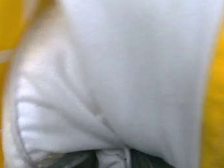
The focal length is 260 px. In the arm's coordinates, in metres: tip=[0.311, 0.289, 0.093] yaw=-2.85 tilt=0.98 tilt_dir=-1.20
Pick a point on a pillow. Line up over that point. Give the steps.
Pillow: pixel (125, 57)
Going straight down, the gripper lands at: (112, 146)
Offset right in the image ~ 0.013 m
Offset up in the image ~ 0.035 m
Image right, in the arm's axes = (cos(yaw), sin(yaw)) = (cos(-2.85), sin(-2.85)) = (-0.958, -0.287)
Image up, in the arm's axes = (-sin(yaw), cos(yaw)) = (0.287, -0.958)
Move = offset right * image right + offset up * image up = 0.013 * (-0.958, -0.287) + 0.035 * (0.287, -0.958) = (-0.002, -0.037) m
New position = tip + move = (0.311, 0.289) + (-0.002, -0.037) = (0.309, 0.252) m
Length of the move = sqrt((-0.002)**2 + (-0.037)**2) = 0.037 m
Lined up before moving (within 0.02 m)? 0.037 >= 0.02, so no
